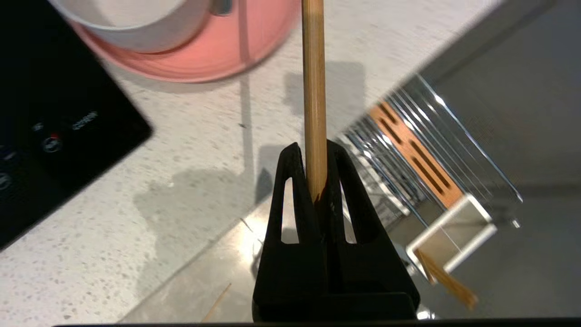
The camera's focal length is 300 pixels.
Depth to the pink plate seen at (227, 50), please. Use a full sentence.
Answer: The pink plate seen at (227, 50) lies at roughly 26.0 cm from the camera.
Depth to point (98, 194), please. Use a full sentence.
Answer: Point (98, 194) lies at roughly 25.7 cm from the camera.
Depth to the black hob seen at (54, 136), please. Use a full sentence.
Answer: The black hob seen at (54, 136) lies at roughly 24.8 cm from the camera.
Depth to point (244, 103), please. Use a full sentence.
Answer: Point (244, 103) lies at roughly 26.9 cm from the camera.
